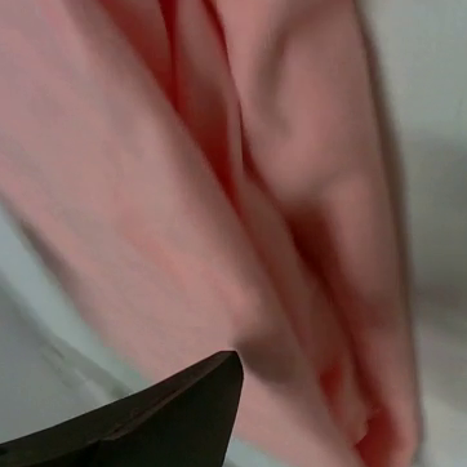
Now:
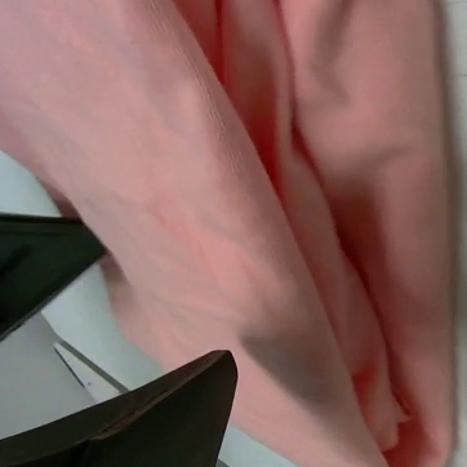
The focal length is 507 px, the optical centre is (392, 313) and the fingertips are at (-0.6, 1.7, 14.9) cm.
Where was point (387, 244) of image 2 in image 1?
[341, 256]
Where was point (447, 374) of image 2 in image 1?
[407, 372]
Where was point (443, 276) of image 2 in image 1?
[394, 282]
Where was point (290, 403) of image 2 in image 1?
[265, 403]
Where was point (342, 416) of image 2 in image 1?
[312, 414]
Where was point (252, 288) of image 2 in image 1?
[219, 298]
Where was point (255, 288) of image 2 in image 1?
[223, 298]
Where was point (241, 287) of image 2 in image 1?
[210, 297]
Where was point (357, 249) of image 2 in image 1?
[318, 261]
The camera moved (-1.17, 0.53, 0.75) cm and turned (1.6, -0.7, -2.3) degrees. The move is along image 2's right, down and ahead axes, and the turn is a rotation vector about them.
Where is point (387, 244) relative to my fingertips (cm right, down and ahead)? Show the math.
Match in image 1: (341, 256)
Lens distortion: small
Corrected for the turn = (341, 256) rotated by (-1.6, 0.7, 2.3) degrees = (349, 268)
Shift in x = 349 − 387 = -38 px
Pixels from centre = 349 − 392 = -43 px
Depth = (focal length × move right − pixels from centre × move ahead) / shift = (507 × (-1.17) − (-43) × 0.75) / (-38) = (-593.19 − (-32.25)) / (-38) = -560.94 / (-38) = 14.8 cm
Right of the camera = (x − centre x) × depth / focal length = (387 − 392) × 14.8 / 507 = -0.1 cm
Down from the camera = (y − centre y) × depth / focal length = (244 − 313) × 14.8 / 507 = -2.0 cm
Offset = (right, down, depth) − fingertips = (-0.1, -2.0, 14.8) − (-0.6, 1.7, 14.9) = (0.5, -3.7, -0.1) cm
Between the fingers? no
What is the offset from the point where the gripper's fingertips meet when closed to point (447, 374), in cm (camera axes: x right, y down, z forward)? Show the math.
Match in image 1: (407, 372)
Lens distortion: small
Corrected for the turn = (407, 372) rotated by (-1.6, 0.7, 2.3) degrees = (411, 387)
Shift in x = 411 − 447 = -36 px
Pixels from centre = 411 − 392 = 19 px
Depth = (focal length × move right − pixels from centre × move ahead) / shift = (507 × (-1.17) − 19 × 0.75) / (-36) = (-593.19 − 14.25) / (-36) = -607.44 / (-36) = 16.9 cm
Right of the camera = (x − centre x) × depth / focal length = (447 − 392) × 16.9 / 507 = 1.8 cm
Down from the camera = (y − centre y) × depth / focal length = (374 − 313) × 16.9 / 507 = 2.0 cm
Offset = (right, down, depth) − fingertips = (1.8, 2.0, 16.9) − (-0.6, 1.7, 14.9) = (2.4, 0.3, 2.0) cm
Between the fingers? maybe
